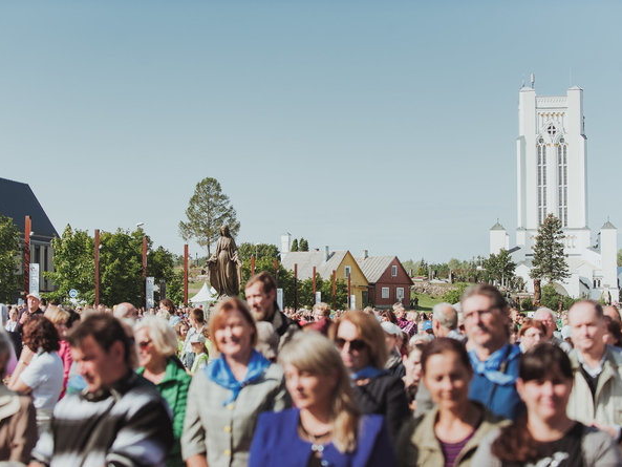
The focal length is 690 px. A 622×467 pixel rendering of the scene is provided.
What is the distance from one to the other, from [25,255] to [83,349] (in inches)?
1033

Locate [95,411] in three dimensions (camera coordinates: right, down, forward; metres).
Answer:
(-1.10, 0.91, 3.48)

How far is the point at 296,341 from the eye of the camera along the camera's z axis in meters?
3.31

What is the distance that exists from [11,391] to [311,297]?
216 ft

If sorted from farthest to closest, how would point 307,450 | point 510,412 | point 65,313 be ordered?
point 65,313 → point 510,412 → point 307,450

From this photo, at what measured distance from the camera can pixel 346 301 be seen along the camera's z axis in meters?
76.8

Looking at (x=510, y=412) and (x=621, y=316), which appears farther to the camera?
(x=621, y=316)

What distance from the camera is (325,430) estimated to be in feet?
10.5

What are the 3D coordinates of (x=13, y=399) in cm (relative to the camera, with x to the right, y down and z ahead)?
(-174, 97, 398)

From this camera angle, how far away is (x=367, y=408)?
3.97 m

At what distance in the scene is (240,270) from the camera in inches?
598

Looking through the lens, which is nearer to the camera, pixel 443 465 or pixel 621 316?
pixel 443 465

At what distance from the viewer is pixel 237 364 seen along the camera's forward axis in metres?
4.25

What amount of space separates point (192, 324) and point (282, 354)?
8266mm

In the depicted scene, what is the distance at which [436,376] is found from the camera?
11.7ft

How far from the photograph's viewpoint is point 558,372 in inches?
134

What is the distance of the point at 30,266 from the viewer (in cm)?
2113

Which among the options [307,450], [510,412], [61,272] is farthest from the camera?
[61,272]

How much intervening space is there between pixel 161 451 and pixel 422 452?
4.38 ft

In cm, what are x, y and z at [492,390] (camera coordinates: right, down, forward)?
(110, 95, 418)

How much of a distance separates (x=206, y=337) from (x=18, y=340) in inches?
98.9

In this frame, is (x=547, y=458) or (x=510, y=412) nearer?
(x=547, y=458)

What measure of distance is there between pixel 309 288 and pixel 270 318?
214 feet
